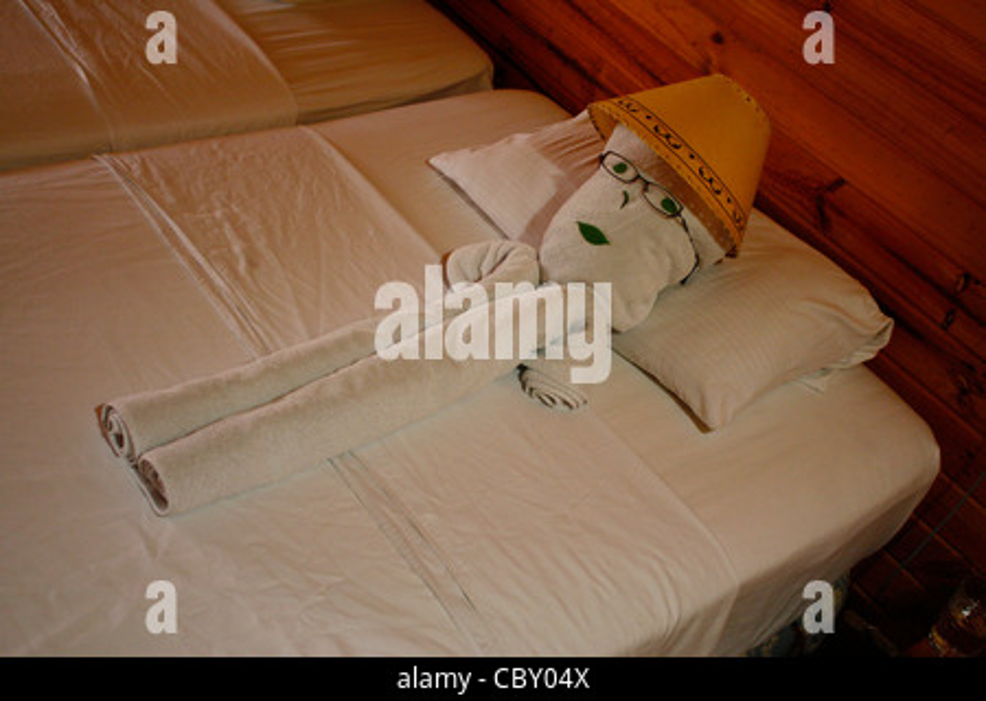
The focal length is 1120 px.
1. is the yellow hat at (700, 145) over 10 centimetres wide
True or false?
true
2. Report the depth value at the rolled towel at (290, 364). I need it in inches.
54.3 inches
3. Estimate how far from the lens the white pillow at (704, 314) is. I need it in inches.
60.4 inches
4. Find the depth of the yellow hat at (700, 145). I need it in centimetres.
152.3 centimetres
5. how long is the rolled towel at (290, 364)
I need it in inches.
22.0 inches
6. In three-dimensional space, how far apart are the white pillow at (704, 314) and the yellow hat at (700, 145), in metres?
0.229 metres
